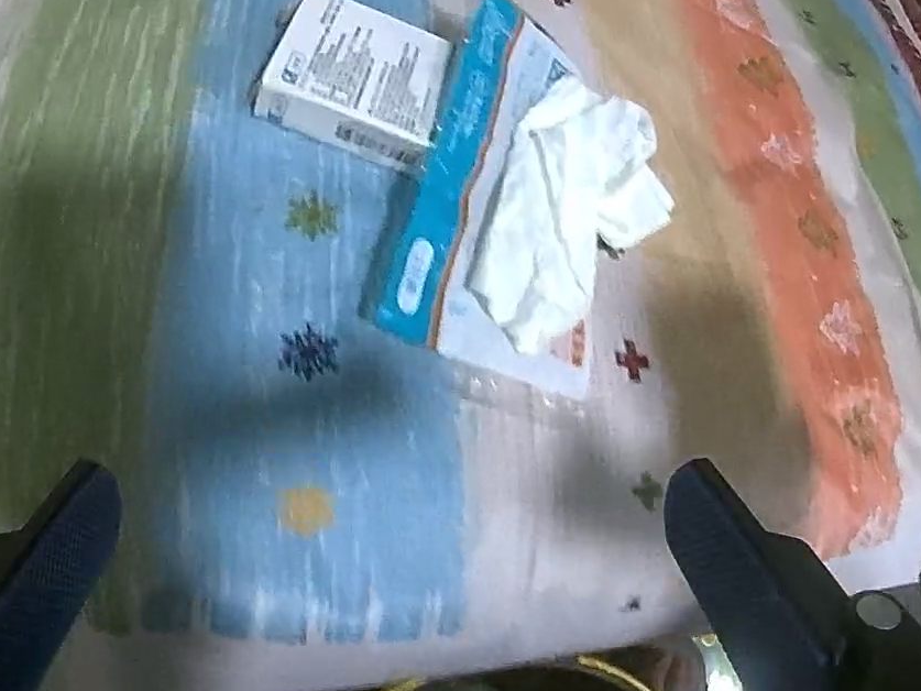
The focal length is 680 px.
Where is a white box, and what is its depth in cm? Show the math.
Position in the image: (354, 74)
Edges: (275, 47), (437, 111)
Size in the image = sqrt((437 - 275)^2 + (111 - 47)^2) = 174 px
Actual size ≈ 7.7 cm
Depth = focal length * actual size / size in the image = 680 * 7.7 / 174 = 30.1 cm
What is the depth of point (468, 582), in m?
0.238
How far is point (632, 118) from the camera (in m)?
0.318
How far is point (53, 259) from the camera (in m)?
0.240
